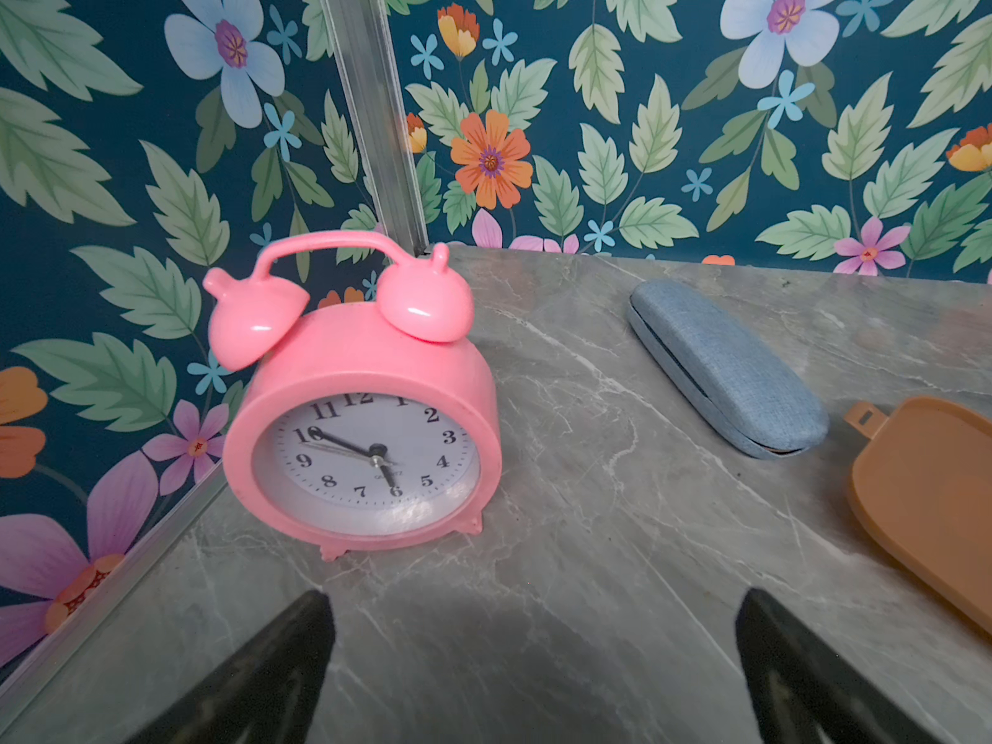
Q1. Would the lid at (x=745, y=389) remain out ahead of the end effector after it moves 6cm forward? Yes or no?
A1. yes

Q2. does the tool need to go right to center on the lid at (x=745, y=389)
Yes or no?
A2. yes

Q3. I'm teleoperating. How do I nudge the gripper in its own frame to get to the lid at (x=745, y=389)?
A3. right: 11.6cm, down: 2.6cm, forward: 14.6cm

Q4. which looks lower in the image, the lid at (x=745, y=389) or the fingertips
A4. the fingertips

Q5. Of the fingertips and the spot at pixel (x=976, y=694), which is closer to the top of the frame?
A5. the fingertips

